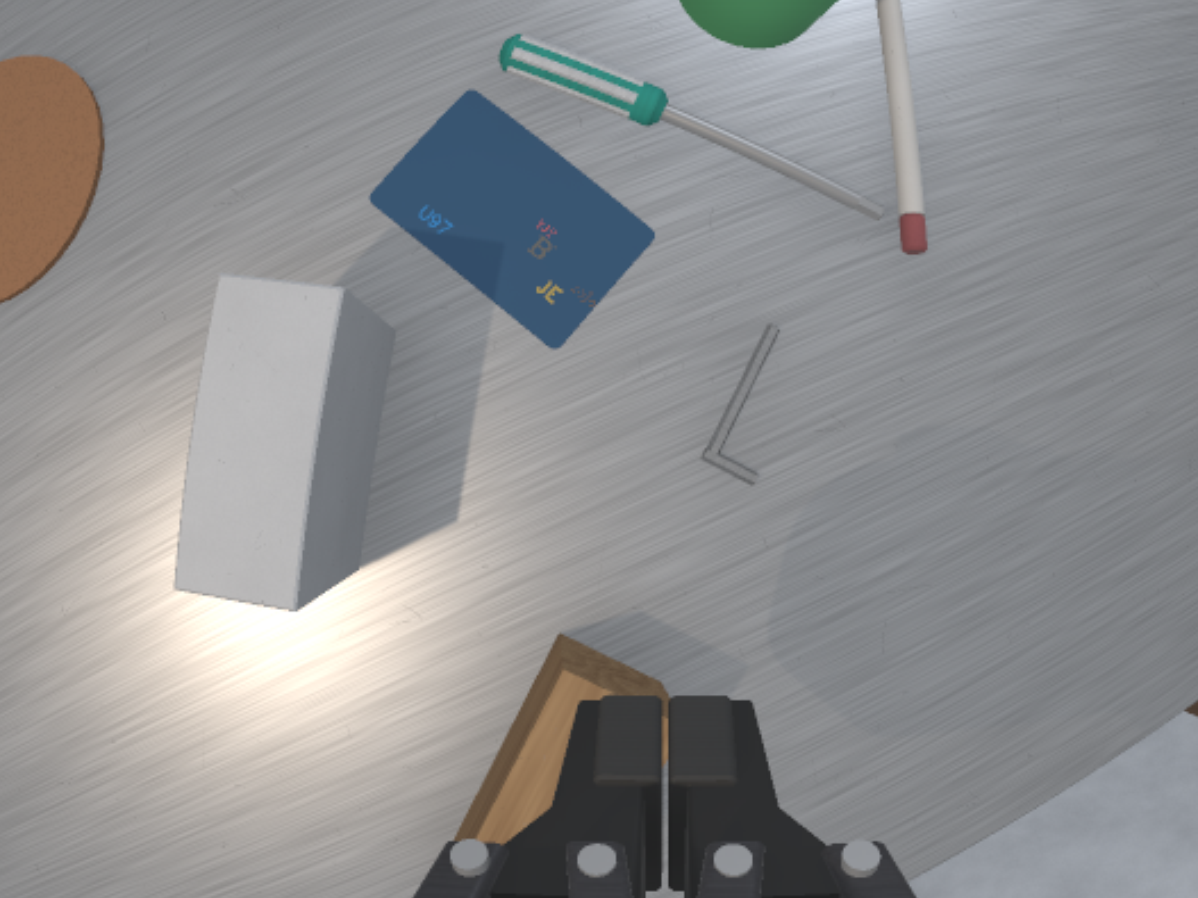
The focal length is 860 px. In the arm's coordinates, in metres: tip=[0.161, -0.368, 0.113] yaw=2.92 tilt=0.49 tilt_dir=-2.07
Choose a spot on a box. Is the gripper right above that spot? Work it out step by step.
Box: pixel (283, 442)
Spot straight below the gripper: (595, 587)
Error right in the image ≈ -0.083 m
Error up in the image ≈ 0.049 m
Image right, in the arm's axes = (cos(yaw), sin(yaw)) = (cos(2.92), sin(2.92)) = (-0.976, 0.220)
Image up, in the arm's axes = (-sin(yaw), cos(yaw)) = (-0.220, -0.976)
Move = error right · image right + error up · image up = -0.083 · (-0.976, 0.220) + 0.049 · (-0.220, -0.976) = (0.070, -0.066) m
New position = tip + move = (0.161, -0.368) + (0.070, -0.066) = (0.231, -0.434) m
Distance to move = √(0.070² + (-0.066)²) = 0.096 m
Lined up (within 0.02 m)? 0.096 ≥ 0.02, so no
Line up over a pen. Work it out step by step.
Pen: pixel (903, 126)
Spot straight below the gripper: (595, 587)
Error right in the image ≈ 0.110 m
Error up in the image ≈ 0.167 m
Image right, in the arm's axes = (cos(yaw), sin(yaw)) = (cos(2.92), sin(2.92)) = (-0.976, 0.220)
Image up, in the arm's axes = (-sin(yaw), cos(yaw)) = (-0.220, -0.976)
Move = error right · image right + error up · image up = 0.110 · (-0.976, 0.220) + 0.167 · (-0.220, -0.976) = (-0.144, -0.139) m
New position = tip + move = (0.161, -0.368) + (-0.144, -0.139) = (0.017, -0.507) m
Distance to move = √((-0.144)² + (-0.139)²) = 0.200 m
Lined up before moving (within 0.02 m)? 0.200 ≥ 0.02, so no
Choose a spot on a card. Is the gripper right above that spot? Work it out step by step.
Card: pixel (512, 217)
Spot straight below the gripper: (595, 587)
Error right in the image ≈ -0.028 m
Error up in the image ≈ 0.126 m
Image right, in the arm's axes = (cos(yaw), sin(yaw)) = (cos(2.92), sin(2.92)) = (-0.976, 0.220)
Image up, in the arm's axes = (-sin(yaw), cos(yaw)) = (-0.220, -0.976)
Move = error right · image right + error up · image up = -0.028 · (-0.976, 0.220) + 0.126 · (-0.220, -0.976) = (0.000, -0.129) m
New position = tip + move = (0.161, -0.368) + (0.000, -0.129) = (0.161, -0.497) m
Distance to move = √(0.000² + (-0.129)²) = 0.129 m
Lined up (within 0.02 m)? 0.129 ≥ 0.02, so no
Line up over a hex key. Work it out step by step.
Hex key: pixel (735, 408)
Spot straight below the gripper: (595, 587)
Error right in the image ≈ 0.047 m
Error up in the image ≈ 0.061 m
Image right, in the arm's axes = (cos(yaw), sin(yaw)) = (cos(2.92), sin(2.92)) = (-0.976, 0.220)
Image up, in the arm's axes = (-sin(yaw), cos(yaw)) = (-0.220, -0.976)
Move = error right · image right + error up · image up = 0.047 · (-0.976, 0.220) + 0.061 · (-0.220, -0.976) = (-0.059, -0.049) m
New position = tip + move = (0.161, -0.368) + (-0.059, -0.049) = (0.102, -0.417) m
Distance to move = √((-0.059)² + (-0.049)²) = 0.077 m
Lined up before moving (within 0.02 m)? 0.077 ≥ 0.02, so no
